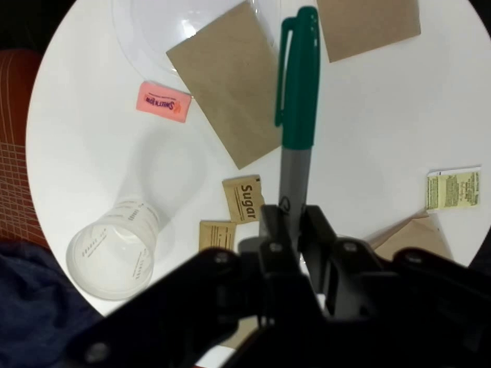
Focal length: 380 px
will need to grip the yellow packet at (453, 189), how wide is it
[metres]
Around 0.065 metres across.
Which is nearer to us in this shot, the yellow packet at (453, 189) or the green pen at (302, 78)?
Going with the green pen.
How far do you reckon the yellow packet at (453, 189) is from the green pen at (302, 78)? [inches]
It comes to 17.0 inches.
